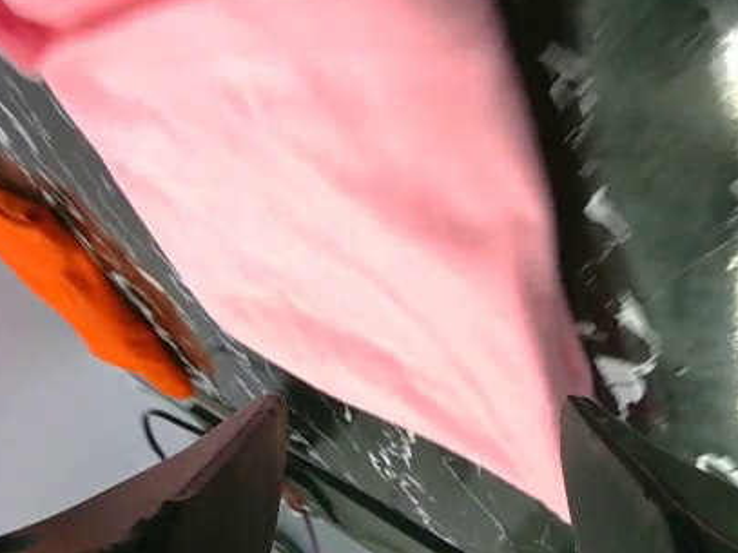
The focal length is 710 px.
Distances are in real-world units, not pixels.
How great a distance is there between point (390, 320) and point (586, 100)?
0.393 feet

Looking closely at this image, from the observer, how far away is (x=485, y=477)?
326 millimetres

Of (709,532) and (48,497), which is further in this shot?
(48,497)

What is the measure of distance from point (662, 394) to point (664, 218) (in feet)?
0.207

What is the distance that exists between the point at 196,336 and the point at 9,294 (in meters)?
0.377

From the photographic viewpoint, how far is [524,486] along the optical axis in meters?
0.244

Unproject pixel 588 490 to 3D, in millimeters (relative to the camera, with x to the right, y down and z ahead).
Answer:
(38, 37, 117)

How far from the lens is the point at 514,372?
0.192m

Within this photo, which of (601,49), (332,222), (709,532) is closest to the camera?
(709,532)

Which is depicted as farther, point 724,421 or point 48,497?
point 48,497

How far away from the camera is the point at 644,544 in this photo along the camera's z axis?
8.6 cm

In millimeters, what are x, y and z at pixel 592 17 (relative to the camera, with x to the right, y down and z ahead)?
(40, -46, 125)

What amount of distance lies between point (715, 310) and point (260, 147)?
139 mm

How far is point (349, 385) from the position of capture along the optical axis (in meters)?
0.300

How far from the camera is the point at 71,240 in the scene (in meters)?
0.553

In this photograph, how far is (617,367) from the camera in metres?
0.192

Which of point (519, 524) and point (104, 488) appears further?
point (104, 488)

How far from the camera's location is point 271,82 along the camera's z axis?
0.192 m

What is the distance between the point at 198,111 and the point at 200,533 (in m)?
0.165

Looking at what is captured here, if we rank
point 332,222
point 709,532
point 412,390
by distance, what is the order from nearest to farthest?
point 709,532 < point 332,222 < point 412,390

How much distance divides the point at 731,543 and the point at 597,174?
95mm

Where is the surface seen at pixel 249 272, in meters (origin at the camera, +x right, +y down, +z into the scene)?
(-0.049, -0.001, 0.303)

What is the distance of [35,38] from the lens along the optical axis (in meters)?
0.256
